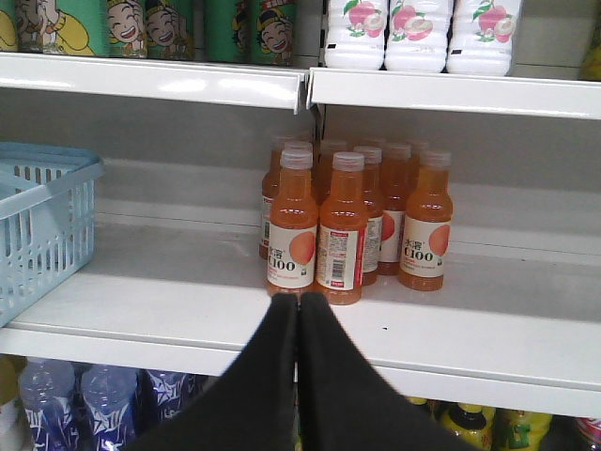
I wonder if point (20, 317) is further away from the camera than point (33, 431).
No.
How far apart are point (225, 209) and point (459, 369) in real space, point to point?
Approx. 48.7 centimeters.
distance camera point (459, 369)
Approx. 49.8 centimeters.
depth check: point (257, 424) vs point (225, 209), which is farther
Point (225, 209).
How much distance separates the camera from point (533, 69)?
Approx. 70.9 centimeters.
